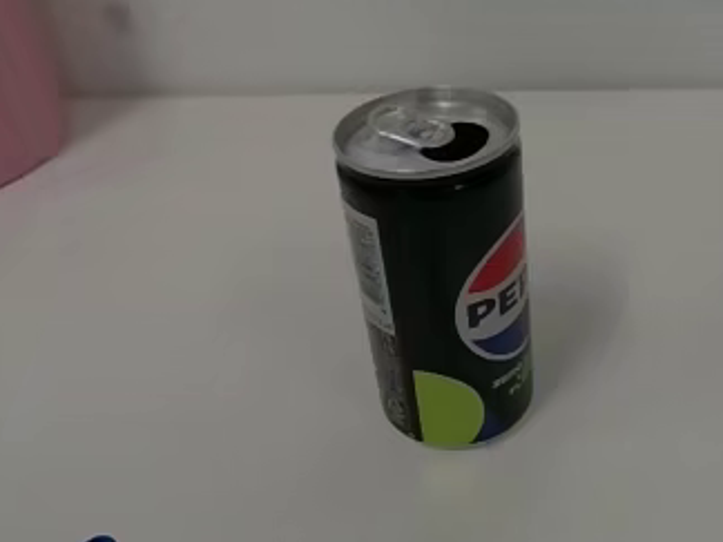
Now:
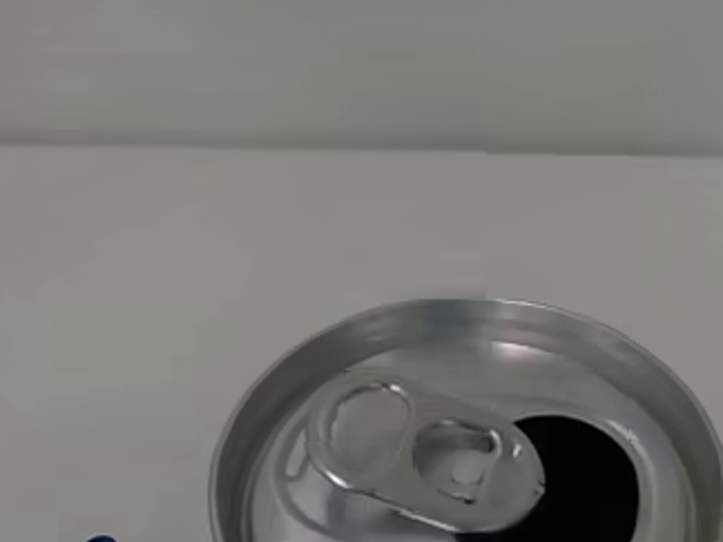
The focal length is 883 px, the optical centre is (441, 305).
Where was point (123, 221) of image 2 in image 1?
[277, 135]
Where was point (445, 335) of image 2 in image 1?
[424, 98]
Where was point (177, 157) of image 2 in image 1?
[310, 98]
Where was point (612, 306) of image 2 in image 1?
[586, 172]
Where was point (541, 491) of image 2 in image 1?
[450, 138]
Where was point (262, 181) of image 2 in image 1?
hidden
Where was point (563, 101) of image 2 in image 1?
[572, 50]
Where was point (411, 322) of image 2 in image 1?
[412, 94]
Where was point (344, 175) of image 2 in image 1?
hidden
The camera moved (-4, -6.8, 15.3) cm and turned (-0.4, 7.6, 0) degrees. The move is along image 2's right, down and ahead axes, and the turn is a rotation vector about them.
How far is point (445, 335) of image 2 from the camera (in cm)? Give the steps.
Same point in image 1: (424, 98)
Lens distortion: small
With the camera's turn undone = (424, 98) rotated by (0.4, -7.6, 0) degrees = (306, 89)
Parallax in y = 89 - 335 = -246 px
Pixels from centre = 89 - 305 = -216 px
Depth = (focal length * move down - pixels from centre * move ahead) / parallax = (883 * (-6.8) - (-216) * 15.3) / (-246) = (-6004.4 - (-3304.8)) / (-246) = -2699.6 / (-246) = 11.0 cm
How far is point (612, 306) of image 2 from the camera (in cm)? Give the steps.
Same point in image 1: (586, 172)
Lens distortion: small
With the camera's turn undone = (586, 172) rotated by (0.4, -7.6, 0) degrees = (468, 167)
Parallax in x = 468 - 612 = -144 px
Pixels from centre = 468 - 441 = 27 px
Depth = (focal length * move right - pixels from centre * move ahead) / parallax = (883 * (-4) - 27 * 15.3) / (-144) = (-3532 - 413.1) / (-144) = -3945.1 / (-144) = 27.4 cm
